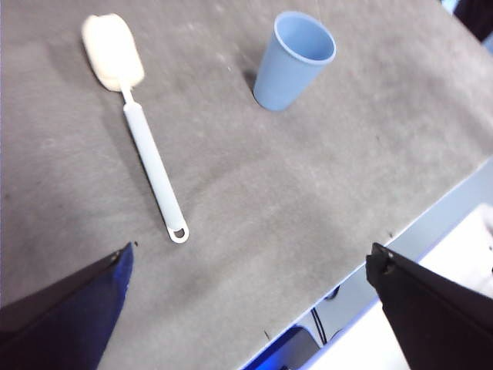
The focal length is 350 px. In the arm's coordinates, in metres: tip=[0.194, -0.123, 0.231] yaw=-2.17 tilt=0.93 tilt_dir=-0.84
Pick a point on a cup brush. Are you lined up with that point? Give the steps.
Cup brush: pixel (145, 151)
Spot straight below the gripper: (175, 336)
Error right in the picture: about -0.054 m
Error up in the picture: about 0.178 m
Picture right, in the arm's axes = (cos(yaw), sin(yaw)) = (cos(-2.17), sin(-2.17)) = (-0.564, -0.826)
Picture up, in the arm's axes = (-sin(yaw), cos(yaw)) = (0.826, -0.564)
Move = error right * picture right + error up * picture up = -0.054 * (-0.564, -0.826) + 0.178 * (0.826, -0.564) = (0.177, -0.056) m
Target = tip + move = (0.194, -0.123) + (0.177, -0.056) = (0.371, -0.179) m
Distance to move = sqrt(0.177^2 + (-0.056)^2) = 0.186 m
Lined up (within 0.02 m)? 0.186 >= 0.02, so no
